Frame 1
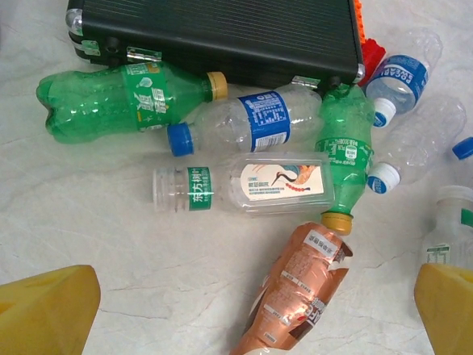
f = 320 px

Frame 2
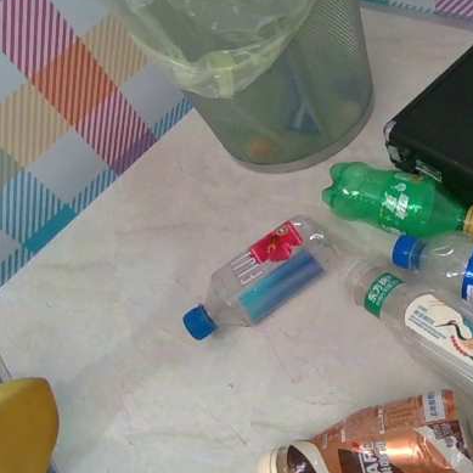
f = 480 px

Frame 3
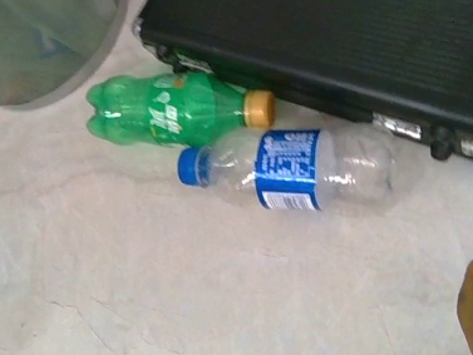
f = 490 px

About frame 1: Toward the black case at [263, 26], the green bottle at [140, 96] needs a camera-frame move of 105 millimeters to the right, 84 millimeters up and 58 millimeters forward.
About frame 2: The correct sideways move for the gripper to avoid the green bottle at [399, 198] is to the left.
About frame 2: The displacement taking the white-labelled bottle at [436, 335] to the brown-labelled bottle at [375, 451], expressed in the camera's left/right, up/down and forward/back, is 51 millimeters to the left, 74 millimeters down and 28 millimeters back.
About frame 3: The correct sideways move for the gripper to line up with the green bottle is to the left.
